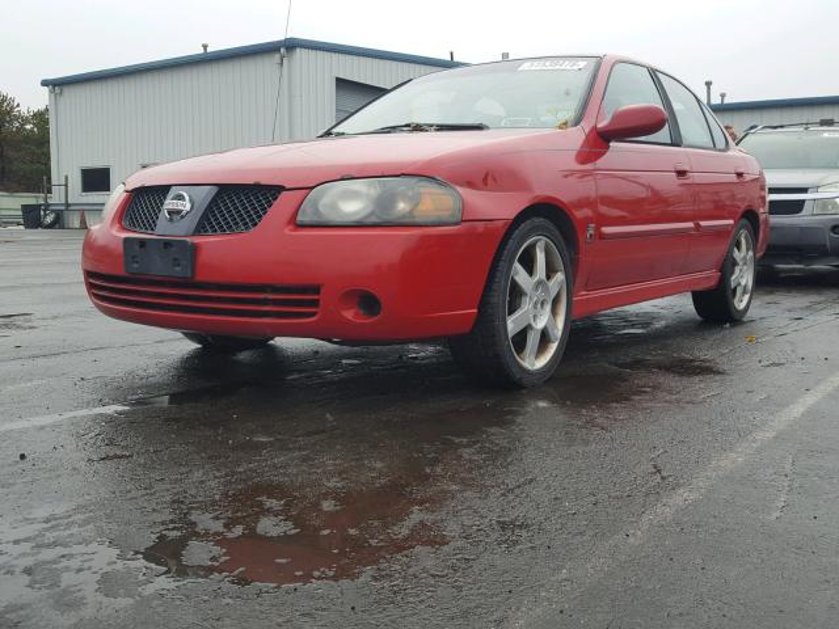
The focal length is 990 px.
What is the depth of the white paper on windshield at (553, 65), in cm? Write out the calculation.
Endpoints: (522, 65), (587, 64)
Actual span ≈ 34.2 cm
Span in pixels = √((587 - 522)² + (65 - 64)²) = 65 px
Depth = focal length × actual span / span in pixels = 990 × 34.2 / 65 = 520.9 cm
